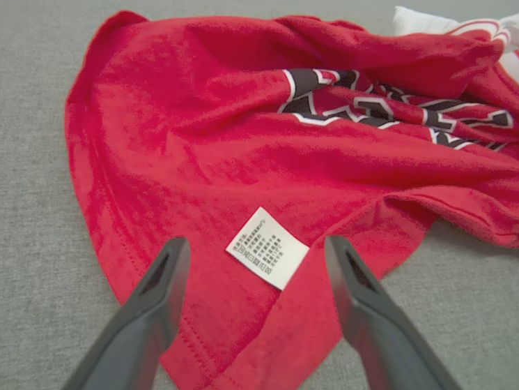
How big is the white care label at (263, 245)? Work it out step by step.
Real size ≈ 3.1 cm
Endpoints: (242, 228), (295, 271)
Apparent size = √((295 − 242)² + (271 − 228)²) = 68 px
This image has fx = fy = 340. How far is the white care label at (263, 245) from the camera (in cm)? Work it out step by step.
Distance from the camera = focal length × real size ÷ apparent size = 340 × 3.1 ÷ 68 = 15.5 cm
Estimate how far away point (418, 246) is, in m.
0.184
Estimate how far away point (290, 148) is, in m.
0.187
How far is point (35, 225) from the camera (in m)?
0.159
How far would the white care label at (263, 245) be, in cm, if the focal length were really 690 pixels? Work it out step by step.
Distance from the camera = focal length × real size ÷ apparent size = 690 × 3.1 ÷ 68 = 31.5 cm
